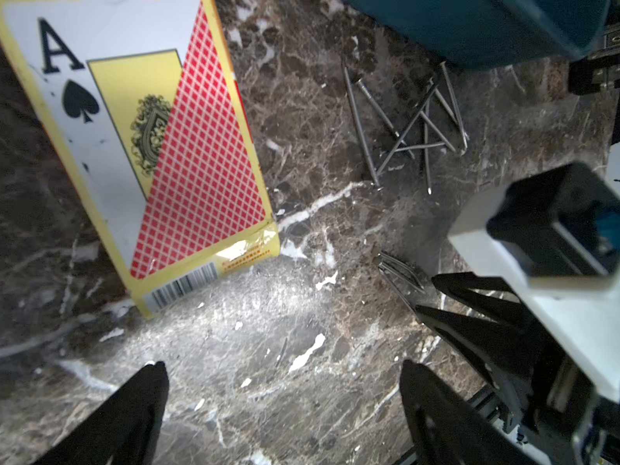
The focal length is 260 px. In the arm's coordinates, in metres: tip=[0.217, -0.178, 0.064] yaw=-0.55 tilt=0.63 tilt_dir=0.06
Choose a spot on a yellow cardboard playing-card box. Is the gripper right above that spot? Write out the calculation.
Yellow cardboard playing-card box: pixel (160, 141)
Spot straight below the gripper: (234, 317)
Offset right in the picture ≈ -0.033 m
Offset up in the picture ≈ 0.079 m
Picture right, in the arm's axes = (cos(yaw), sin(yaw)) = (cos(-0.55), sin(-0.55)) = (0.853, -0.523)
Picture up, in the arm's axes = (-sin(yaw), cos(yaw)) = (0.523, 0.853)
Move = offset right * picture right + offset up * picture up = -0.033 * (0.853, -0.523) + 0.079 * (0.523, 0.853) = (0.013, 0.085) m
Target = tip + move = (0.217, -0.178) + (0.013, 0.085) = (0.230, -0.093) m
Distance to move = sqrt(0.013^2 + 0.085^2) = 0.086 m
Lined up (within 0.02 m)? 0.086 >= 0.02, so no
